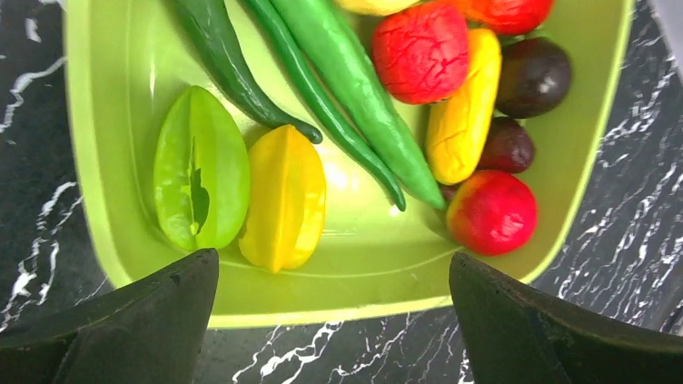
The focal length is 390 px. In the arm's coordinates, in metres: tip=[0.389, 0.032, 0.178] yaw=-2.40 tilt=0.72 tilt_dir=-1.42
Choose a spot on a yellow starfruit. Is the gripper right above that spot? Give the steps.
Yellow starfruit: at (285, 196)
Spot straight below the gripper: (255, 193)
Error right in the picture ≈ 0.016 m
Error up in the picture ≈ -0.001 m
Picture right, in the arm's axes = (cos(yaw), sin(yaw)) = (cos(-2.40), sin(-2.40)) = (-0.737, -0.675)
Picture up, in the arm's axes = (-sin(yaw), cos(yaw)) = (0.675, -0.737)
Move = error right * picture right + error up * picture up = 0.016 * (-0.737, -0.675) + (-0.001) * (0.675, -0.737) = (-0.012, -0.010) m
Goal = tip + move = (0.389, 0.032) + (-0.012, -0.010) = (0.377, 0.022) m
Length of the move = sqrt((-0.012)^2 + (-0.010)^2) = 0.016 m
Lined up (within 0.02 m)? 0.016 < 0.02, so yes
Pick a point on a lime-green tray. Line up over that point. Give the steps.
Lime-green tray: at (113, 98)
Spot straight below the gripper: (255, 193)
Error right in the picture ≈ -0.071 m
Error up in the picture ≈ 0.058 m
Picture right, in the arm's axes = (cos(yaw), sin(yaw)) = (cos(-2.40), sin(-2.40)) = (-0.737, -0.675)
Picture up, in the arm's axes = (-sin(yaw), cos(yaw)) = (0.675, -0.737)
Move = error right * picture right + error up * picture up = -0.071 * (-0.737, -0.675) + 0.058 * (0.675, -0.737) = (0.091, 0.005) m
Goal = tip + move = (0.389, 0.032) + (0.091, 0.005) = (0.480, 0.037) m
Length of the move = sqrt(0.091^2 + 0.005^2) = 0.091 m
Lined up to begin with (within 0.02 m)? 0.091 >= 0.02, so no
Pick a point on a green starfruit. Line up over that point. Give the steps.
Green starfruit: at (202, 167)
Spot straight below the gripper: (255, 193)
Error right in the picture ≈ -0.031 m
Error up in the picture ≈ 0.021 m
Picture right, in the arm's axes = (cos(yaw), sin(yaw)) = (cos(-2.40), sin(-2.40)) = (-0.737, -0.675)
Picture up, in the arm's axes = (-sin(yaw), cos(yaw)) = (0.675, -0.737)
Move = error right * picture right + error up * picture up = -0.031 * (-0.737, -0.675) + 0.021 * (0.675, -0.737) = (0.037, 0.005) m
Goal = tip + move = (0.389, 0.032) + (0.037, 0.005) = (0.426, 0.037) m
Length of the move = sqrt(0.037^2 + 0.005^2) = 0.037 m
Lined up to begin with (within 0.02 m)? 0.037 >= 0.02, so no
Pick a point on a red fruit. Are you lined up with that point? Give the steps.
Red fruit: at (491, 211)
Spot straight below the gripper: (255, 193)
Error right in the picture ≈ 0.182 m
Error up in the picture ≈ -0.030 m
Picture right, in the arm's axes = (cos(yaw), sin(yaw)) = (cos(-2.40), sin(-2.40)) = (-0.737, -0.675)
Picture up, in the arm's axes = (-sin(yaw), cos(yaw)) = (0.675, -0.737)
Move = error right * picture right + error up * picture up = 0.182 * (-0.737, -0.675) + (-0.030) * (0.675, -0.737) = (-0.154, -0.101) m
Goal = tip + move = (0.389, 0.032) + (-0.154, -0.101) = (0.235, -0.069) m
Length of the move = sqrt((-0.154)^2 + (-0.101)^2) = 0.184 m
Lined up (within 0.02 m)? 0.184 >= 0.02, so no
